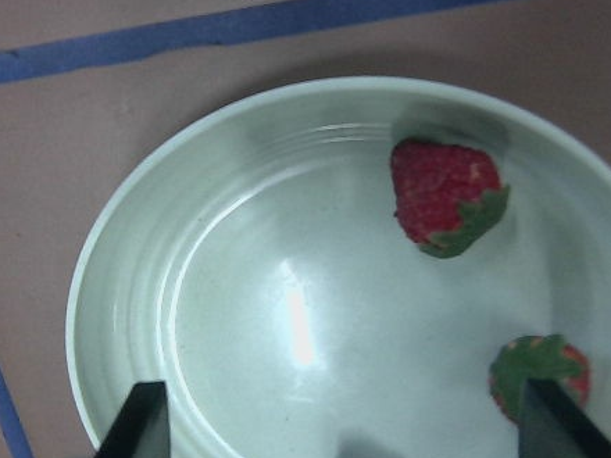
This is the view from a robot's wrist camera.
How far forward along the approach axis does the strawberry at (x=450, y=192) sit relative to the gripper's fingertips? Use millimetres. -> 29 mm.
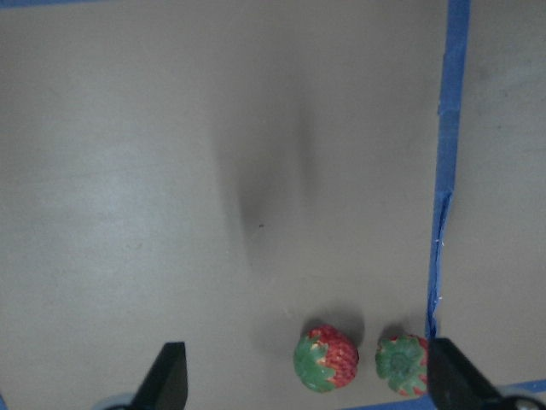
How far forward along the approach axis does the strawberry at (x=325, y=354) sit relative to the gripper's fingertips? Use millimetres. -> 30 mm.
